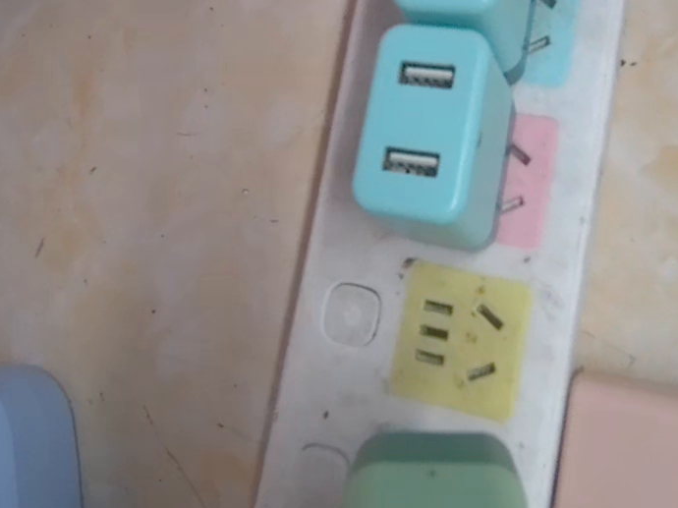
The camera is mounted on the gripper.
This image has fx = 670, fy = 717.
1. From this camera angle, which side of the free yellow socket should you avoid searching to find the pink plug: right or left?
left
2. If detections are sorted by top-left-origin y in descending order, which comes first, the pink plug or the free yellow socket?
the pink plug
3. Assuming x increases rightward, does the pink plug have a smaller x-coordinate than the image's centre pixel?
no
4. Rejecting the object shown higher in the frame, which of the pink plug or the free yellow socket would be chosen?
the pink plug
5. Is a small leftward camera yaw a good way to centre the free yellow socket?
no
